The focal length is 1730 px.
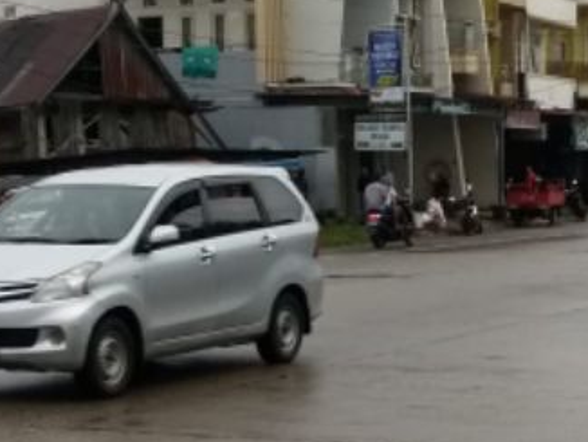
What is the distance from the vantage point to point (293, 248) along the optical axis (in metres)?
15.2

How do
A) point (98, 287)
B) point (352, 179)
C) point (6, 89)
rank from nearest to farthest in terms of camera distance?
1. point (98, 287)
2. point (6, 89)
3. point (352, 179)

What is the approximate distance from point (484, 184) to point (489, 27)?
573 cm

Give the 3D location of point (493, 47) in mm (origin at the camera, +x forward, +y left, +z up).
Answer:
(62415, -7176, 6234)

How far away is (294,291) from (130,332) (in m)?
2.48

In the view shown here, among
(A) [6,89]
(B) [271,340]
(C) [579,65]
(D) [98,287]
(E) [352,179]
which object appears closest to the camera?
(D) [98,287]

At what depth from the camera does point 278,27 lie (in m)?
51.2

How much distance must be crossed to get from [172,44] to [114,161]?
18579mm

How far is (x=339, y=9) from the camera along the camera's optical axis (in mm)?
51255

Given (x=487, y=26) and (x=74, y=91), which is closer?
(x=74, y=91)

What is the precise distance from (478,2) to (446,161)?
5.66m

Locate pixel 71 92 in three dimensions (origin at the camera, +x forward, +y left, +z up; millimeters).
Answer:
(40119, 5101, 2932)

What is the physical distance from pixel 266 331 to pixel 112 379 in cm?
230

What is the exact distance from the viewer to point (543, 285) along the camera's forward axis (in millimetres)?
25389

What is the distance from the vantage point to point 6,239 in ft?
44.6

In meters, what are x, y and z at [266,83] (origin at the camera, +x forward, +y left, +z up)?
(51.09, 0.81, 4.02)

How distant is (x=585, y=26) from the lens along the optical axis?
73346 millimetres

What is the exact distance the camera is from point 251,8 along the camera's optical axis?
52.4 metres

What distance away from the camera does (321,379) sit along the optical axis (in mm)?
14251

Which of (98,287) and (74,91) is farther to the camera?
(74,91)

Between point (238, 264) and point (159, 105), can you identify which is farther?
point (159, 105)

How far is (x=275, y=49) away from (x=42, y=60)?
12518 millimetres

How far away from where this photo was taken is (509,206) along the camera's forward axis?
54.8 meters
